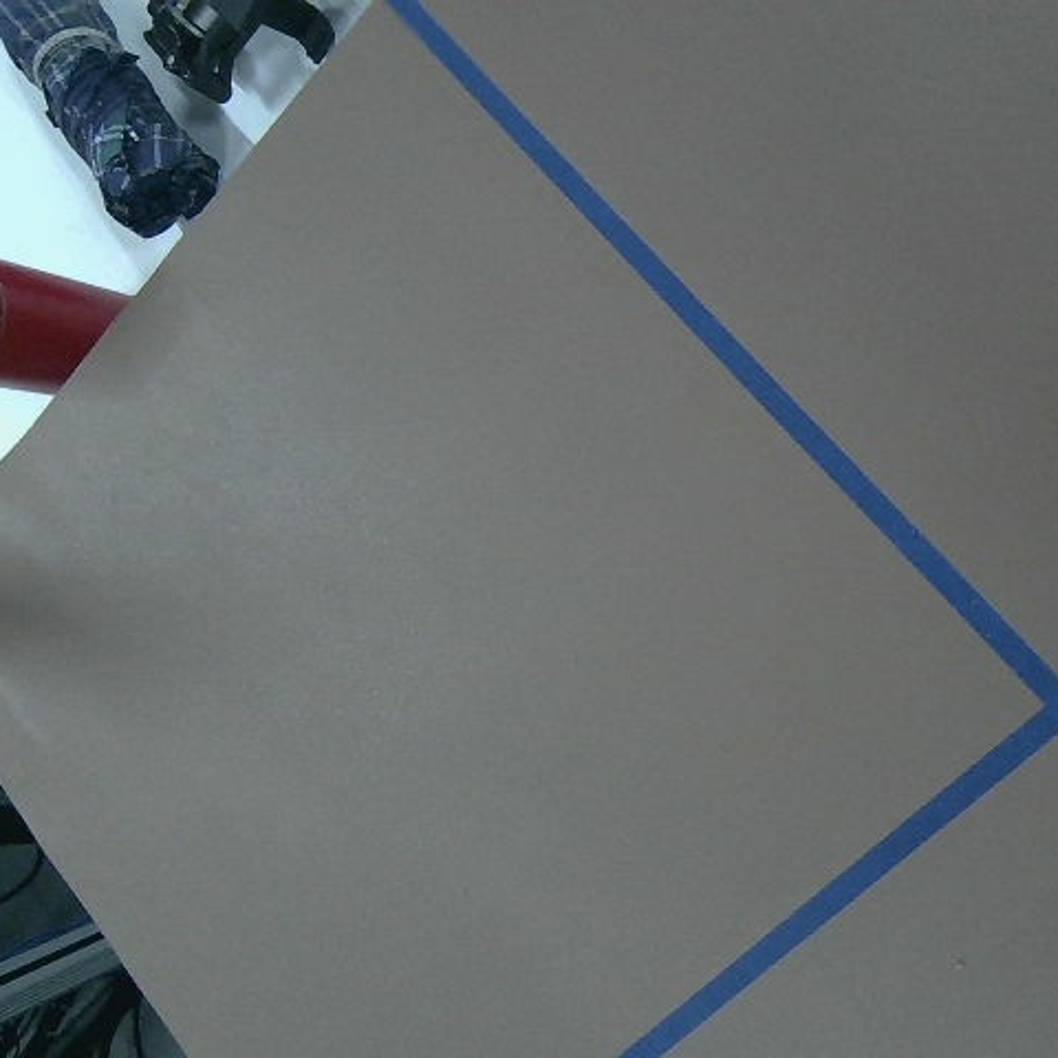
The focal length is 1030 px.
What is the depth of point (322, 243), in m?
0.445
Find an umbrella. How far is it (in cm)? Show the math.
Location: (159, 177)
Endpoints: (57, 127), (141, 74)
Size in the image = √((141 - 57)² + (127 - 74)²) = 99 px
Actual size ≈ 5.3 cm
Distance = focal length · actual size / size in the image = 1030 · 5.3 / 99 = 55.1 cm
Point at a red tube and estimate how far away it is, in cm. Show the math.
Location: (31, 325)
Endpoints: (16, 387), (44, 273)
Size in the image = √((44 - 16)² + (387 - 273)²) = 117 px
Actual size ≈ 5.9 cm
Distance = focal length · actual size / size in the image = 1030 · 5.9 / 117 = 51.9 cm
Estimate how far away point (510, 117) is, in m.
0.419
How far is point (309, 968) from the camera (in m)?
0.449
